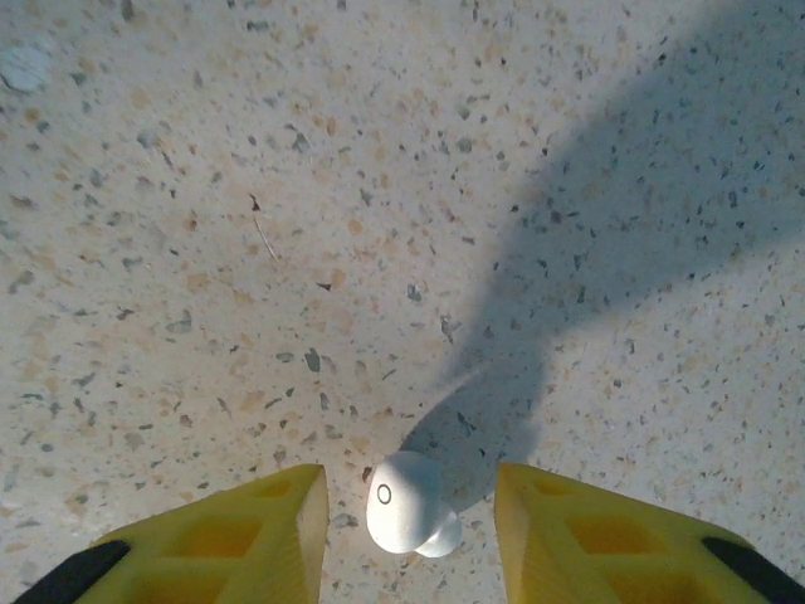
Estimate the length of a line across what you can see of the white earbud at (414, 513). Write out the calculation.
Actual span ≈ 2.0 cm
Edges: (411, 551), (421, 455)
Apparent span = √((421 − 411)² + (551 − 455)²) = 97 px
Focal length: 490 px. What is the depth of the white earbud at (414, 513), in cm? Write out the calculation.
Distance = focal length × actual span ÷ apparent span = 490 × 2.0 ÷ 97 = 10.1 cm
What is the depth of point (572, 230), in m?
0.122
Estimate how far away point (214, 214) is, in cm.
9.6
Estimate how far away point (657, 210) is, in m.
0.129
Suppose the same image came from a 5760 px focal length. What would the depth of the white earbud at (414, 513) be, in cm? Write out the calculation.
Distance = focal length × actual span ÷ apparent span = 5760 × 2.0 ÷ 97 = 118.8 cm
